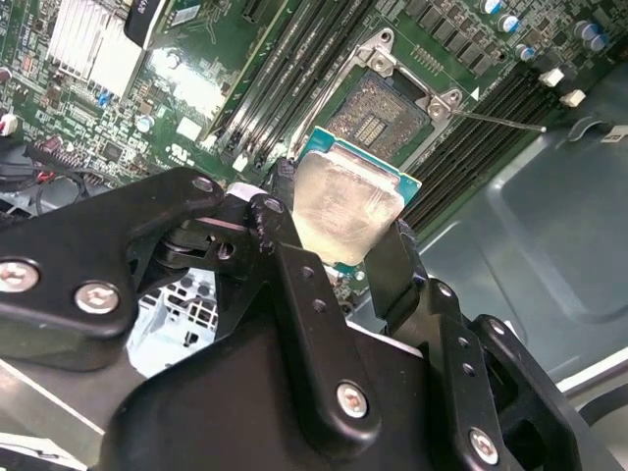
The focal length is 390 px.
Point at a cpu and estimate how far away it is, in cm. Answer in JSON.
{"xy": [348, 206], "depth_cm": 14.5}
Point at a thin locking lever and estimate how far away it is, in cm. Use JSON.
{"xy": [500, 120], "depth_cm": 24.1}
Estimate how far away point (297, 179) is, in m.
0.14
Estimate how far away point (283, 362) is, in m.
0.07
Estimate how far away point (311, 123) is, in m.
0.25
